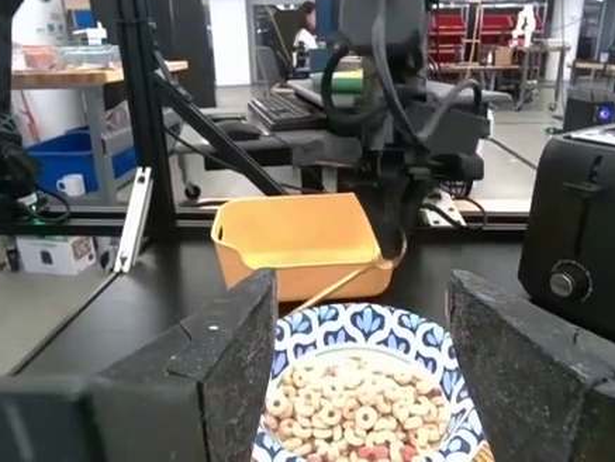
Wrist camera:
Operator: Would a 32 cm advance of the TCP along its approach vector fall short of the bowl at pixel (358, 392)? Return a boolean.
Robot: False
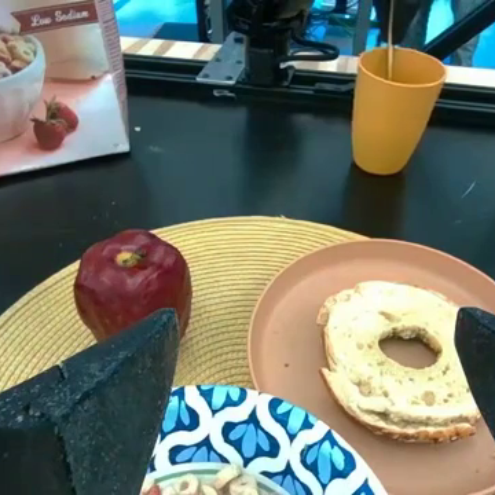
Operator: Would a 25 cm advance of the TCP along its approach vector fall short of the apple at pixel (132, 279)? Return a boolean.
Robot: False
